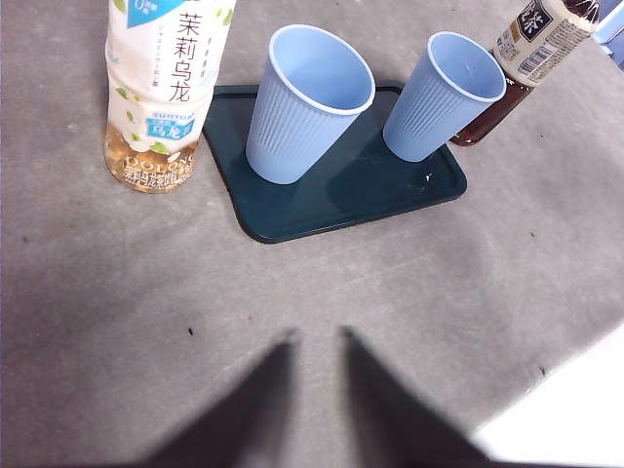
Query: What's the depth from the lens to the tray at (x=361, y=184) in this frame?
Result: About 43.0 cm.
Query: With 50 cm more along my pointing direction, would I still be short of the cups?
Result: No.
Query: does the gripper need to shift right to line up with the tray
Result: Yes.
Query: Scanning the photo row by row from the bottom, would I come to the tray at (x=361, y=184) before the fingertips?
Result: No.
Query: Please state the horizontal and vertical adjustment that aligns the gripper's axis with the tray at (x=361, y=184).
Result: 4.0 cm right, 3.4 cm down.
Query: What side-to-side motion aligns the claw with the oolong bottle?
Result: 8.9 cm left.
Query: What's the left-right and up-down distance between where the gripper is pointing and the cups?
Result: 0.8 cm left, 5.0 cm up.
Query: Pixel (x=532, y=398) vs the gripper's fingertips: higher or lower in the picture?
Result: Lower.
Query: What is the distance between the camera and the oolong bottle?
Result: About 24.9 cm.
